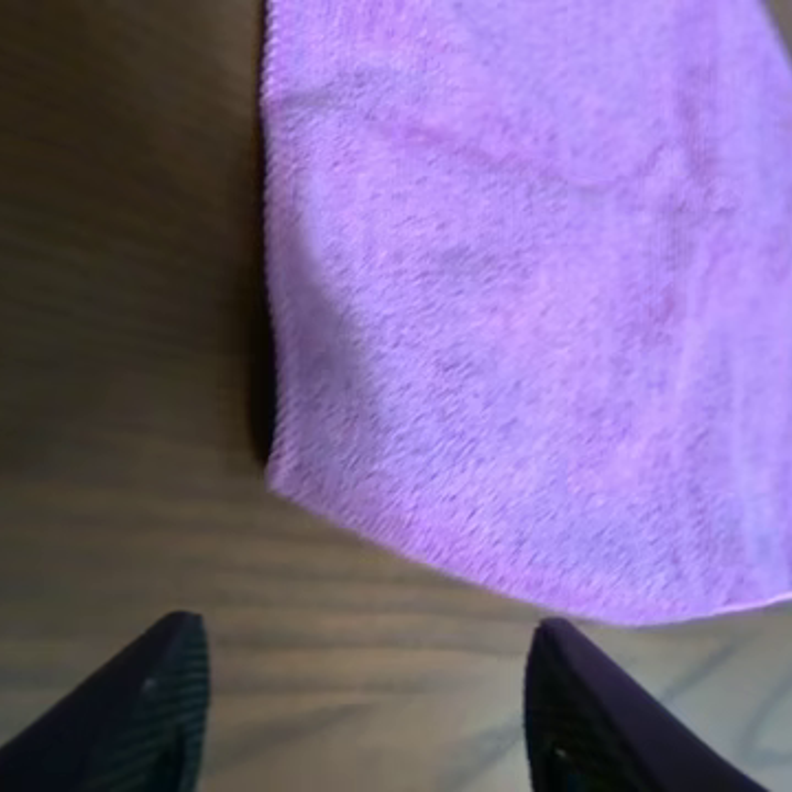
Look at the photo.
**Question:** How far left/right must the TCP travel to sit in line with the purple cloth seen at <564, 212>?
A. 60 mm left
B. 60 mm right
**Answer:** B.

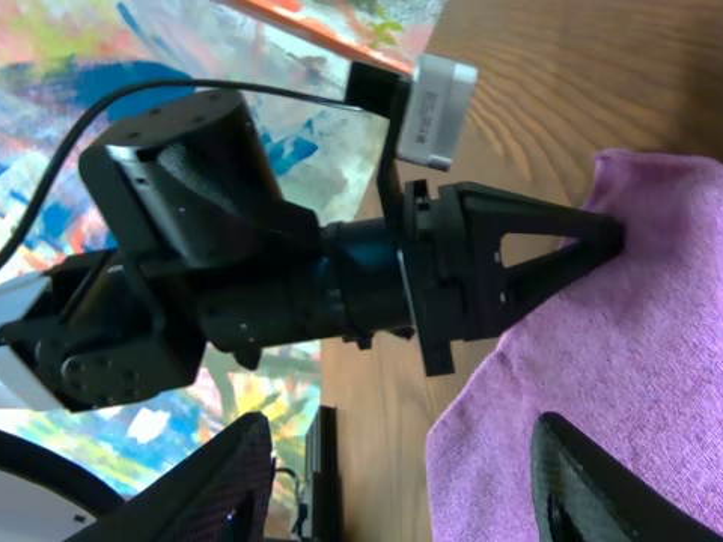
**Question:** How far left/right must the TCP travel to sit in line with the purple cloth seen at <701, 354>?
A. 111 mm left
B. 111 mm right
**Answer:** B.

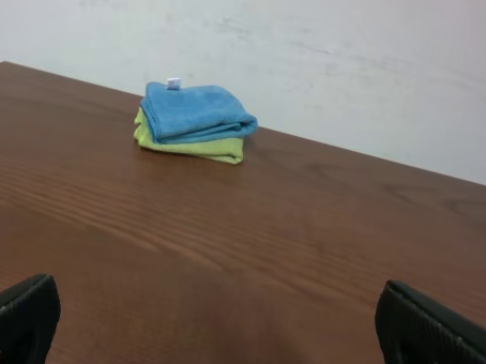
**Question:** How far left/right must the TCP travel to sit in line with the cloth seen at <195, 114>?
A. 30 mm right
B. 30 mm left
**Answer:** B.

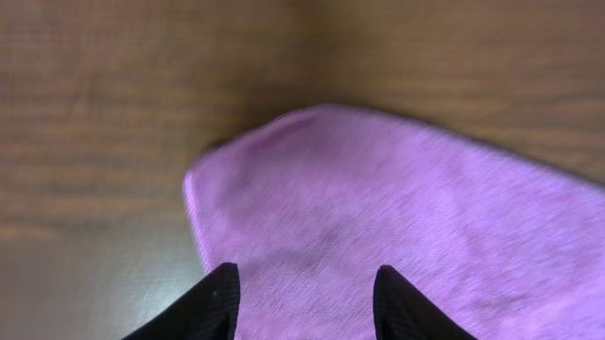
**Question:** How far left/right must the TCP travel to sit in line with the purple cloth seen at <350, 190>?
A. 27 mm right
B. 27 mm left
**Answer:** A.

